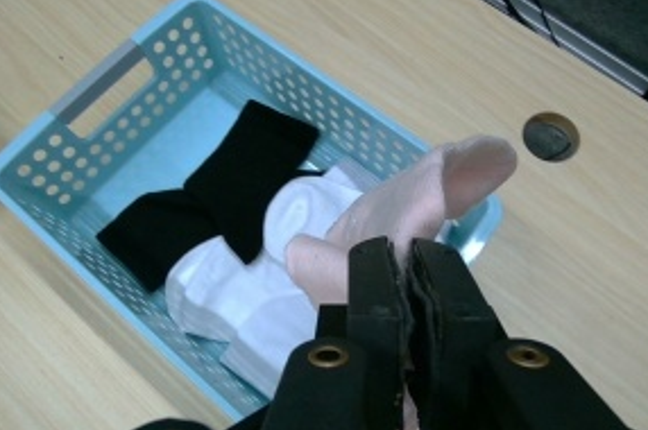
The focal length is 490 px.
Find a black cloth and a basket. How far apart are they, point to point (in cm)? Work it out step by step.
Black cloth: at (175, 218), depth ≈ 39.8 cm
Basket: at (66, 175), depth ≈ 38.1 cm
Offset in the image plane ≈ 8.5 cm
Depth offset = 39.8 - 38.1 = 1.7 cm
Straight-line distance = √(offset in the image plane² + depth offset²) = √(8.5² + 1.7²) = 8.7 cm
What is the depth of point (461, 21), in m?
0.464
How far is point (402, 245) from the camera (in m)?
0.123
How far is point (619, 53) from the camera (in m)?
1.261
